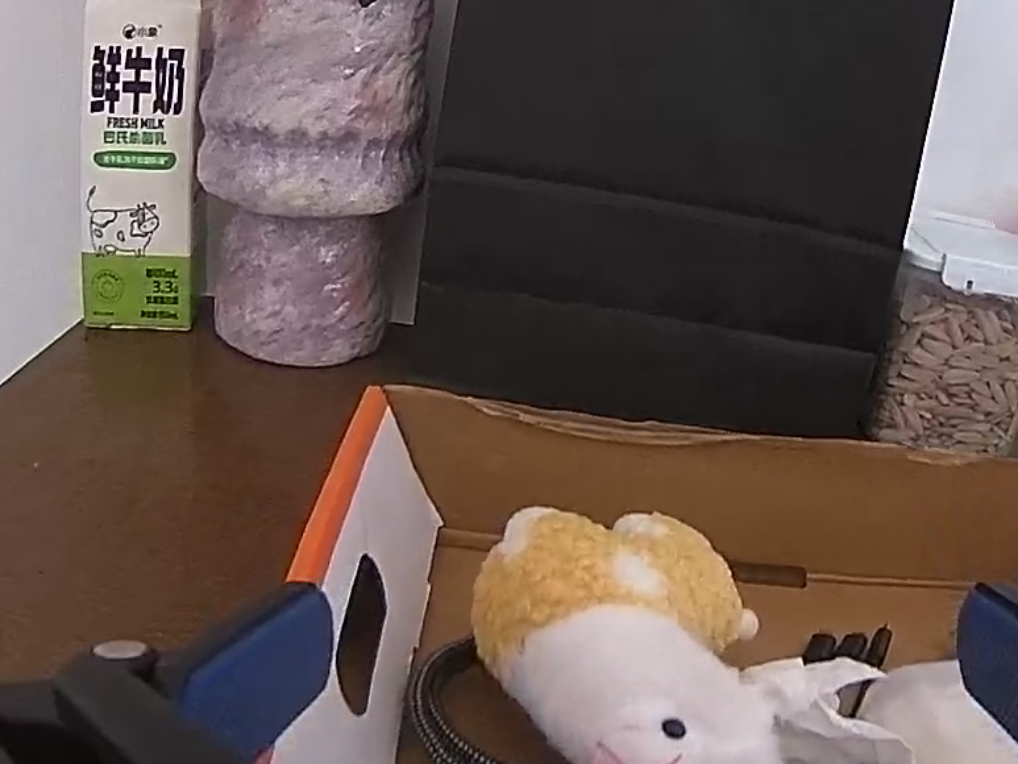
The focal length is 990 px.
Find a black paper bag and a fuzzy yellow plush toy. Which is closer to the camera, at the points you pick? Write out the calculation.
Black paper bag: pixel (702, 33), depth: about 48.5 cm
Fuzzy yellow plush toy: pixel (599, 627), depth: about 27.7 cm
Comparison: 27.7 < 48.5
Closer: fuzzy yellow plush toy
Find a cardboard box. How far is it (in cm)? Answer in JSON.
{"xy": [834, 532], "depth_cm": 42.5}
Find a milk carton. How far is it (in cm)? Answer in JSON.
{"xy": [138, 199], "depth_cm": 52.1}
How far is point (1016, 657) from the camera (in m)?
0.120
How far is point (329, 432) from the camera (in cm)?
48.5
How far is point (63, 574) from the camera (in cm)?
33.8
